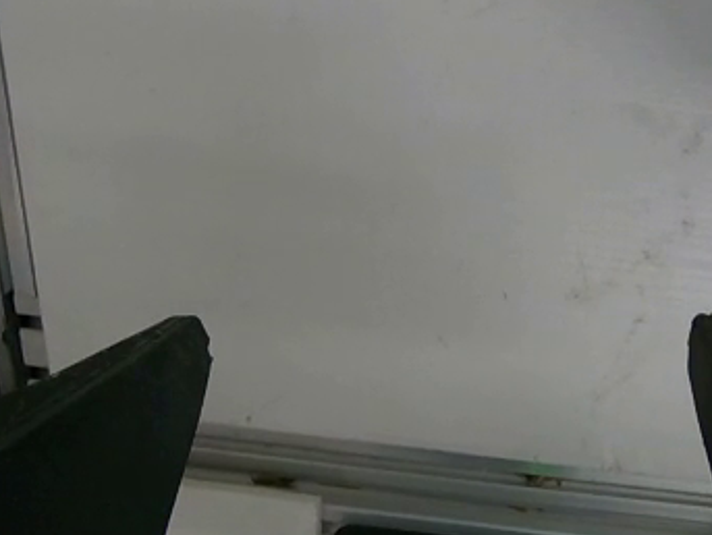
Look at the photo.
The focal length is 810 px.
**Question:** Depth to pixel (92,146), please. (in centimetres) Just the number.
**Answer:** 36.0

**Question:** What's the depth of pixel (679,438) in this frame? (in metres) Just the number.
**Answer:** 0.355

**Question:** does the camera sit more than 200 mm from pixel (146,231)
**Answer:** yes

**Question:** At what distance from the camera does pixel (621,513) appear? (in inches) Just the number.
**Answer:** 15.0

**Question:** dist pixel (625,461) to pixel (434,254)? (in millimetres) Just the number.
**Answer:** 134

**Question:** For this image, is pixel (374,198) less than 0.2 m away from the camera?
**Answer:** no

